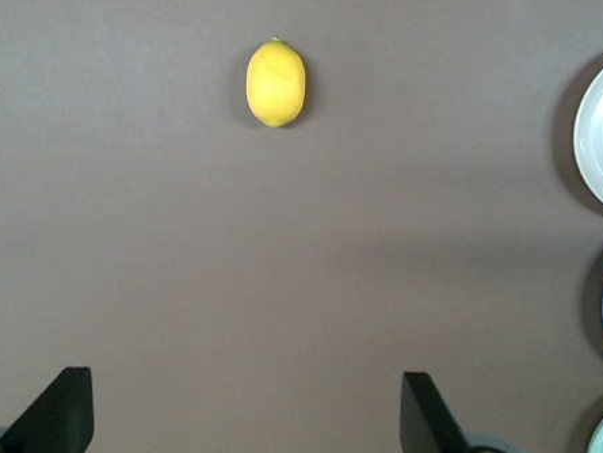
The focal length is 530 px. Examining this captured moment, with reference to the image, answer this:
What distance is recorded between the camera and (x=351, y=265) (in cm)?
62.2

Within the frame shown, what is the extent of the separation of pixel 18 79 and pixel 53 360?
340 mm

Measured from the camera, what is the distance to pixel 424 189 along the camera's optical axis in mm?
605

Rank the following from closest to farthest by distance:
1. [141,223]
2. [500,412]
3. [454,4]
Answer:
[454,4], [141,223], [500,412]

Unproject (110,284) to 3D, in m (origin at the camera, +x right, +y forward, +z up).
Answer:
(-0.229, 0.624, -0.069)

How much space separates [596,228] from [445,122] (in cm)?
21.6

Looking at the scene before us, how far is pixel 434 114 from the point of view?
0.587 metres

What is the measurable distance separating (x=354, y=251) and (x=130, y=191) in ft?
0.884

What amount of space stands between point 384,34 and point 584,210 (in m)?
0.305

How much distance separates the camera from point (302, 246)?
61.7 centimetres

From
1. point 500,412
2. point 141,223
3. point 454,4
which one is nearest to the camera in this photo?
point 454,4

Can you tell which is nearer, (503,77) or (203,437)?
(503,77)

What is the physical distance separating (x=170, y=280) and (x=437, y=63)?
394 millimetres

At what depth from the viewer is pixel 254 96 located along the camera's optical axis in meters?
0.533

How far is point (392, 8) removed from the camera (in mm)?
564

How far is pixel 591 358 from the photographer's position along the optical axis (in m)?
0.647

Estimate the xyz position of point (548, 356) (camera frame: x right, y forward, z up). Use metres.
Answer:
(0.295, 0.646, -0.154)

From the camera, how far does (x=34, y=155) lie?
1.944ft

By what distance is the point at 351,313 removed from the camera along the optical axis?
0.634m

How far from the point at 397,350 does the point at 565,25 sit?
0.413 m

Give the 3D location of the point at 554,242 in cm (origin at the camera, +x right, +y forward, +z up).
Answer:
(29.2, 61.7, -1.7)

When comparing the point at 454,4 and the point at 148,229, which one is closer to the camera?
the point at 454,4
